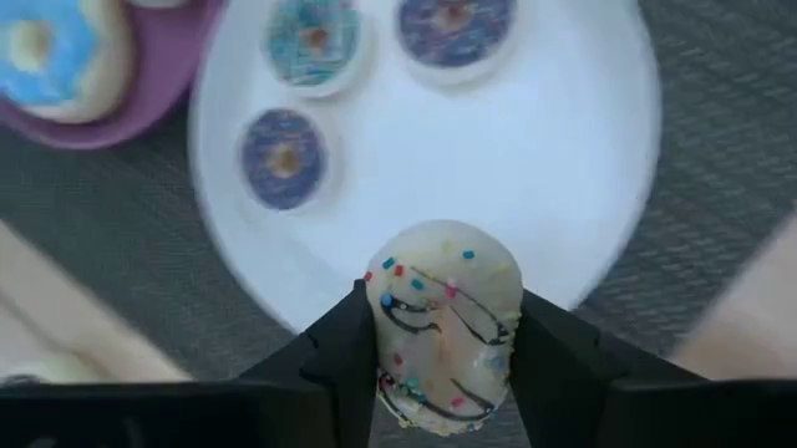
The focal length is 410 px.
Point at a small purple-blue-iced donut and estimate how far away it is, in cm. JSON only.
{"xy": [283, 151], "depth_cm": 18.7}
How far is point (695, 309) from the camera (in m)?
0.165
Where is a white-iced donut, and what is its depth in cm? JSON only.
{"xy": [443, 288], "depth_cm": 8.7}
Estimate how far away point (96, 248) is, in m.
0.257
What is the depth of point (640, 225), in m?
0.167
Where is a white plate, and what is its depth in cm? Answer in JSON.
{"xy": [518, 156], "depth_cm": 17.2}
